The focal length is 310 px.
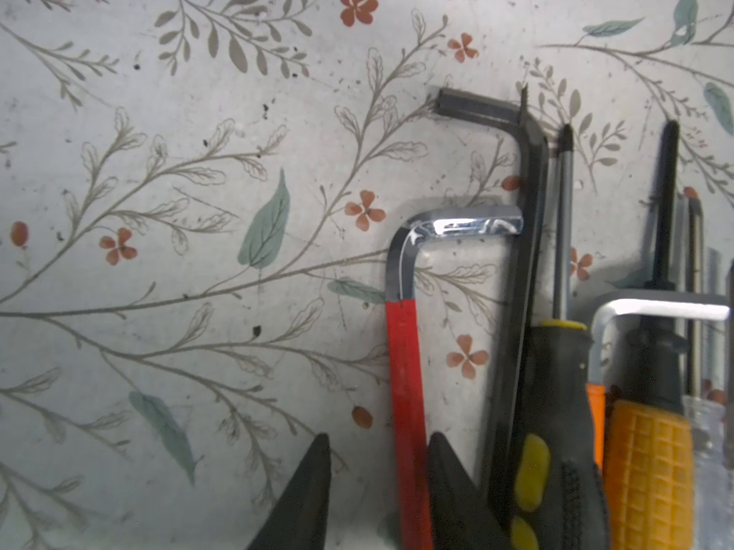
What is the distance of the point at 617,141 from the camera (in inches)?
4.81

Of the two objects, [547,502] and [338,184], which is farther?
[338,184]

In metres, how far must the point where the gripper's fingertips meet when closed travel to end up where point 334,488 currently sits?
0.024

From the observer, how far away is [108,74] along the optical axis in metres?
0.119

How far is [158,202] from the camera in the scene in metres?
0.114

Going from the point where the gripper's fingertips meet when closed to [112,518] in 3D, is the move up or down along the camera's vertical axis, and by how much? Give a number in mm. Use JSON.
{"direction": "down", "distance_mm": 22}

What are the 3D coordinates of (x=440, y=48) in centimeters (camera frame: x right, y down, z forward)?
(3.0, -8.6, 12.4)

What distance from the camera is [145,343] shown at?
108 millimetres

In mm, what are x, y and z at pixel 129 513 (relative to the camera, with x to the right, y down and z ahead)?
(-76, 72, 102)

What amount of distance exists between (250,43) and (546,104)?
0.120 meters

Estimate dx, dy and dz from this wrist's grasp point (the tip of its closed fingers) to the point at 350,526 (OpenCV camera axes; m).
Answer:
(-0.008, 0.028, 0.009)

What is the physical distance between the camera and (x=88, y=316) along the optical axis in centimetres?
10.9

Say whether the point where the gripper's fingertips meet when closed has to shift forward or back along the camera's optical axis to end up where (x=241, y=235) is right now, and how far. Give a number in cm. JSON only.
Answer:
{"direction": "forward", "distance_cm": 1.9}

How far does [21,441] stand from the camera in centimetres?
10.4

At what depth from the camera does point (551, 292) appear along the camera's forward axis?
0.377 ft

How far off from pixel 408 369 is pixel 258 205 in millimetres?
76

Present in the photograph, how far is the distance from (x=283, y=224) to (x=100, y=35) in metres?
0.097

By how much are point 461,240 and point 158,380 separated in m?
0.116

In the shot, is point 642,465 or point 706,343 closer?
point 642,465

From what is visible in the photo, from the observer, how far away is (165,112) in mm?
118

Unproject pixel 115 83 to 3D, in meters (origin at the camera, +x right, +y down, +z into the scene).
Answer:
(-0.093, -0.066, 0.118)

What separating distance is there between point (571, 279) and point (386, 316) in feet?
0.241

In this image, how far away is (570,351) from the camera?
9.6 centimetres

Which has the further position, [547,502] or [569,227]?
[569,227]
